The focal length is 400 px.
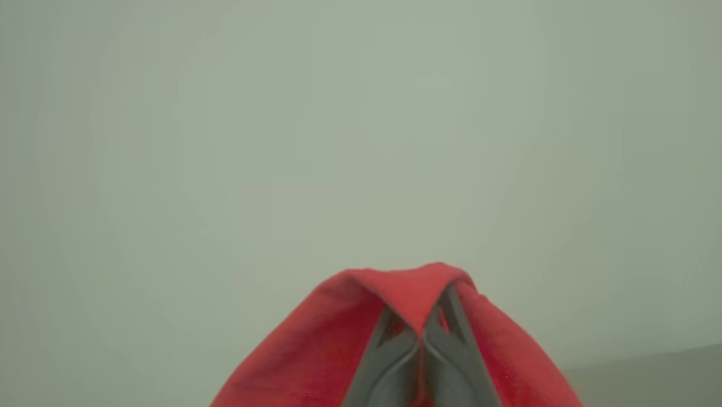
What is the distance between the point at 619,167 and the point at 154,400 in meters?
0.992

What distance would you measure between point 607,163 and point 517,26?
342 mm

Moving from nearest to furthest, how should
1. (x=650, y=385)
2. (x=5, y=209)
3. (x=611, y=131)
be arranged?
(x=650, y=385), (x=5, y=209), (x=611, y=131)

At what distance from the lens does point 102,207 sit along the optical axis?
2.200ft

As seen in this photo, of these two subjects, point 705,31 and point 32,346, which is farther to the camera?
point 705,31

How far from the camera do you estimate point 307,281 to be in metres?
0.733

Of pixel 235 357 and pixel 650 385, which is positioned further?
pixel 235 357

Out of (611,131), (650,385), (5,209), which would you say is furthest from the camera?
(611,131)

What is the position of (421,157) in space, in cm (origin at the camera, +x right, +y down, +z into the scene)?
(10.9, -8.1, 74.0)

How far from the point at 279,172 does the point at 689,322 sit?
0.981 meters

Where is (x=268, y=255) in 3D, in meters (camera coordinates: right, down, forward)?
(-0.160, 0.093, 0.718)

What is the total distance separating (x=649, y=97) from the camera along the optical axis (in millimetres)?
800

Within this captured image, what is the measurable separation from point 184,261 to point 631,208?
0.891 metres

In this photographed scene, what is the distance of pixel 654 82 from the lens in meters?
0.797

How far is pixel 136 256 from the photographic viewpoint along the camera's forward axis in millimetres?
682

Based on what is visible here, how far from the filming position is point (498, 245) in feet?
2.552

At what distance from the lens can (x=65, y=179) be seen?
2.162 ft

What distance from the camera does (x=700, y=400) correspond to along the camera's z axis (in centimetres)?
47.7

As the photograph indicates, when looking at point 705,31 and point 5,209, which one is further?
point 705,31

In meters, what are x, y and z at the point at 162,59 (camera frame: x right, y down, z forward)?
(-0.310, -0.224, 0.674)

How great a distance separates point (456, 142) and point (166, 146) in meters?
0.489

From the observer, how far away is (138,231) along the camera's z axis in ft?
2.235

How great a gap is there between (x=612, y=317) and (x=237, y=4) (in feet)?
3.172
